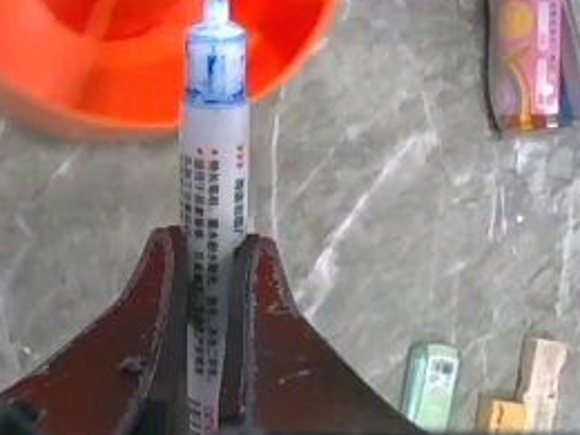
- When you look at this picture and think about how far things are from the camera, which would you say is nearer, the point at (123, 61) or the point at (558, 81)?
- the point at (123, 61)
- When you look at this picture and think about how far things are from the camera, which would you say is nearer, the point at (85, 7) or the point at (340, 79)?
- the point at (85, 7)
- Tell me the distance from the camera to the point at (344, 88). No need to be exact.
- 43 cm
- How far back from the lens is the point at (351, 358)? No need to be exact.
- 43 cm
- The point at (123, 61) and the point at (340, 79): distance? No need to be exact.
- 14 cm
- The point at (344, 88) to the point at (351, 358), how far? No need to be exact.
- 13 cm
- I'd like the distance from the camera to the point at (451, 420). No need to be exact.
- 46 cm
